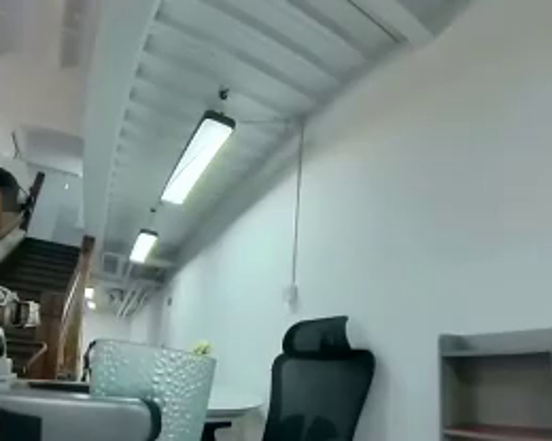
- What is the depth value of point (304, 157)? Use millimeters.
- 2103 millimeters
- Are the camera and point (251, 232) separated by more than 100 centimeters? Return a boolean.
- true
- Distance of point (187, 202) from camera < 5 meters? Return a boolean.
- true
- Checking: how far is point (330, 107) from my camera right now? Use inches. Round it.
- 79 inches
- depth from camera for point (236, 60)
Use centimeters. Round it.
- 197 centimeters
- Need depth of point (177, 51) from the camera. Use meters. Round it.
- 1.93 meters
